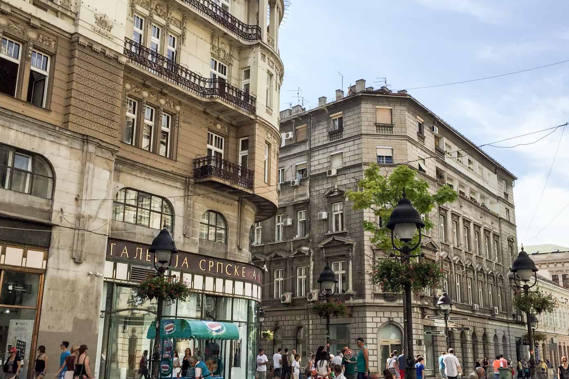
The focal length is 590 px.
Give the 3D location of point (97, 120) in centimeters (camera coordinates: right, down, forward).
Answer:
(-675, -251, 2135)

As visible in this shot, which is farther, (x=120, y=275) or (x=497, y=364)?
(x=497, y=364)

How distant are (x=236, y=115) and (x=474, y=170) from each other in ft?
114

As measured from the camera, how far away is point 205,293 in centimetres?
2492

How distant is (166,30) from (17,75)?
7820mm

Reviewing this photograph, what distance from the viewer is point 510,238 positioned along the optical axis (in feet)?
202

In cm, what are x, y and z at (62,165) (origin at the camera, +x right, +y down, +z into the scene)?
(-751, -81, 1991)

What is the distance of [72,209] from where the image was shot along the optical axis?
20.0 metres

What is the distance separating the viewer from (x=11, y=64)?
19.5m

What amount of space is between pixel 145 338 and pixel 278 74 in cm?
1560

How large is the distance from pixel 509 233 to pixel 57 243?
52.2 meters

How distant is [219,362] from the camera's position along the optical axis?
2474 centimetres

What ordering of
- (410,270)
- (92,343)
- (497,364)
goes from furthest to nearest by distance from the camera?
(497,364)
(92,343)
(410,270)

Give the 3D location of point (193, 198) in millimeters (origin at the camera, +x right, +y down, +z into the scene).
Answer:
(-3905, 368, 25239)

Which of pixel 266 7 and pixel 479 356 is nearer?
pixel 266 7

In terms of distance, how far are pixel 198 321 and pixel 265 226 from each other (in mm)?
26313

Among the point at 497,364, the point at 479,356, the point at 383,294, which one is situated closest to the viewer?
the point at 497,364

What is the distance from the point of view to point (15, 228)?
1830 centimetres

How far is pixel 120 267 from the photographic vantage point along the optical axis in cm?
2175

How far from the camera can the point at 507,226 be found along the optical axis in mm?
61148

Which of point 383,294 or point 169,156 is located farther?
point 383,294

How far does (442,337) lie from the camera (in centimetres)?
4227

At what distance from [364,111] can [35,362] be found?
3048 cm
